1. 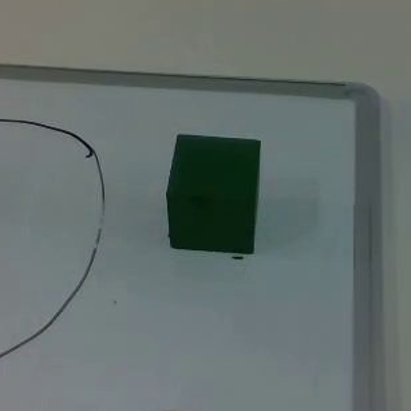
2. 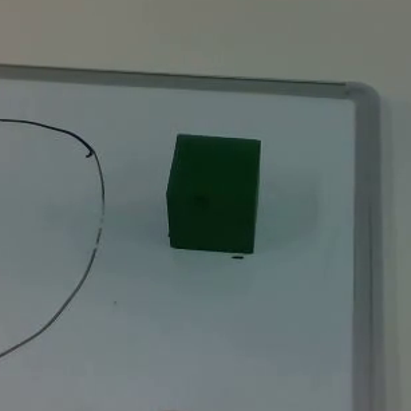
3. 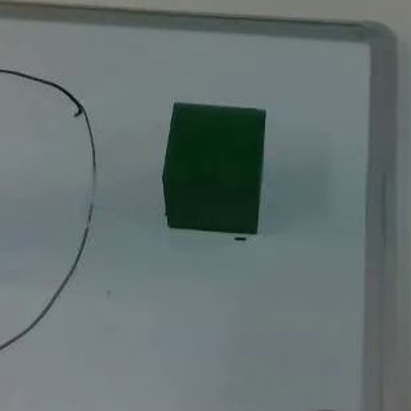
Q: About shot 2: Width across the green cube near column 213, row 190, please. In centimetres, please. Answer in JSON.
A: {"estimate_cm": 5.1}
